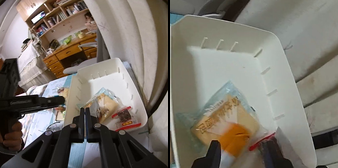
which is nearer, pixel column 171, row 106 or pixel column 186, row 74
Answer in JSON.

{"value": "pixel column 171, row 106"}

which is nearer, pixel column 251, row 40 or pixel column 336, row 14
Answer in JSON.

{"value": "pixel column 336, row 14"}

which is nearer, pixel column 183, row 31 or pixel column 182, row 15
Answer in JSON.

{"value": "pixel column 183, row 31"}

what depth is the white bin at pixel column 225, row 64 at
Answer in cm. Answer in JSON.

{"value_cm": 37.0}

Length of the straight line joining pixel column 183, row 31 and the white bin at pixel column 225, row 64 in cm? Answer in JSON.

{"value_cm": 12.4}

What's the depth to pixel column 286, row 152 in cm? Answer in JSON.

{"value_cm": 33.2}

